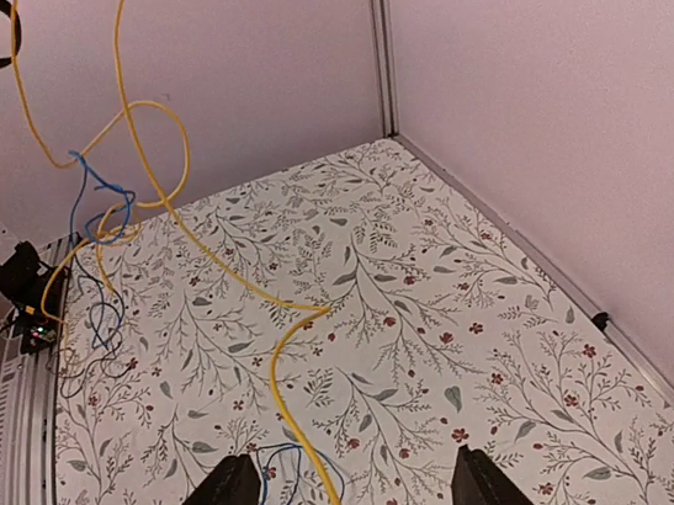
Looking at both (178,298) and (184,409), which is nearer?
(184,409)

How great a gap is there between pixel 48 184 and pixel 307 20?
610 millimetres

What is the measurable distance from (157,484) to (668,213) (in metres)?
0.62

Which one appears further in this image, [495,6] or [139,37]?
[139,37]

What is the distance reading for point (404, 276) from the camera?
0.57 metres

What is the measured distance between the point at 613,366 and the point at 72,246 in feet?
3.12

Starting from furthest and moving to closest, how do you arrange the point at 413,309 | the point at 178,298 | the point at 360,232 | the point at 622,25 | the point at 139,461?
the point at 360,232, the point at 178,298, the point at 413,309, the point at 139,461, the point at 622,25

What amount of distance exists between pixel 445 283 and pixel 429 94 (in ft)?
1.25

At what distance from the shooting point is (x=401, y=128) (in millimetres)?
905

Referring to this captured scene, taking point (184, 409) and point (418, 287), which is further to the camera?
point (418, 287)

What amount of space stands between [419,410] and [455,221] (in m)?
0.33

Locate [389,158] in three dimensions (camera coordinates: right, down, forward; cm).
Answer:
(10.4, -18.6, 81.0)

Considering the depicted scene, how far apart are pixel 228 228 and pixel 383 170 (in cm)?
30.5

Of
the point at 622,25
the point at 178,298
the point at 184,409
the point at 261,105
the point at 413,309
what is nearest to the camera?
the point at 622,25

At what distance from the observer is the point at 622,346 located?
1.412 feet

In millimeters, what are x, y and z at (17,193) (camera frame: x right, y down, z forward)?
(-660, -123, 692)

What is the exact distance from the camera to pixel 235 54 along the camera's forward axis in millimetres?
716

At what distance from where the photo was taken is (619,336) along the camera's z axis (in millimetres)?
444

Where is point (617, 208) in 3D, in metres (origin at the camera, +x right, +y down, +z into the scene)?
(0.325, -0.052, 0.411)

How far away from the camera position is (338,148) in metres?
0.92

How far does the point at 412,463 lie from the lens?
37.7 cm

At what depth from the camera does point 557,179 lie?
1.629ft

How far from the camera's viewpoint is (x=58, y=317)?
23.58 inches
